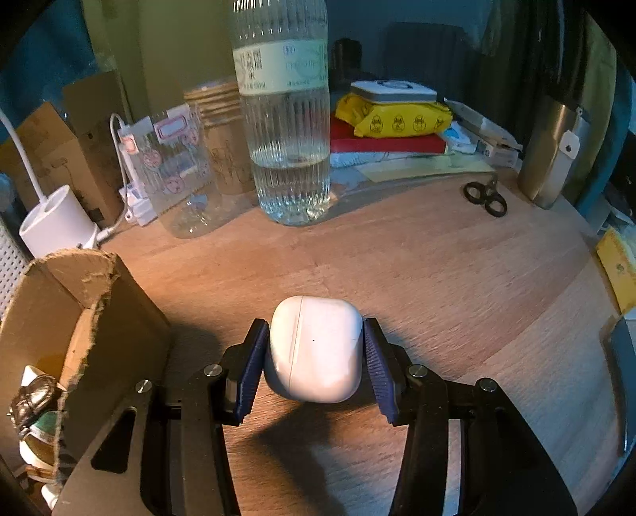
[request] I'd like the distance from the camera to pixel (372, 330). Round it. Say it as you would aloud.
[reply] ten centimetres
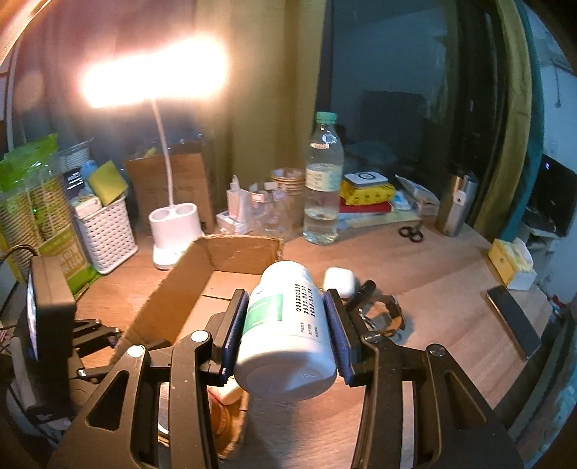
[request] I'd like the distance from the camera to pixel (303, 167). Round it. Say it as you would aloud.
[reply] fifty centimetres
